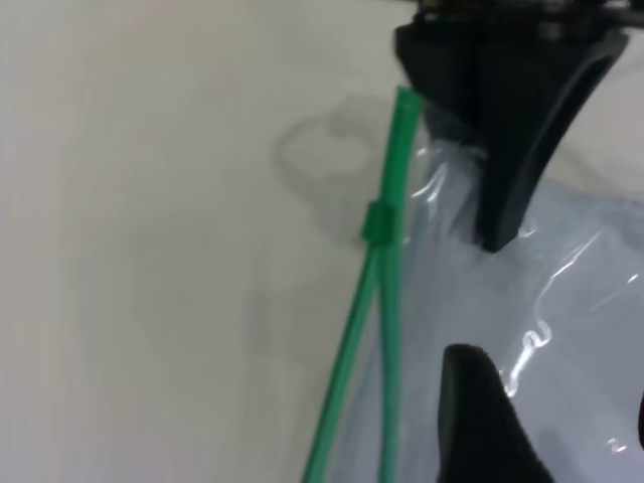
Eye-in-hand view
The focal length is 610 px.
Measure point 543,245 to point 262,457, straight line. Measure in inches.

5.8 inches.

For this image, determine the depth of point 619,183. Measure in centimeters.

27.6 centimeters.

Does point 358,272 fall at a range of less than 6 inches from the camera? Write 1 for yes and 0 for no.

0

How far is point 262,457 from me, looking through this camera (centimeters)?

24.9 centimeters.

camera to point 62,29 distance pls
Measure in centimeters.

38.9 centimeters.

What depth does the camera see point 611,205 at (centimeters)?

27.2 centimeters.

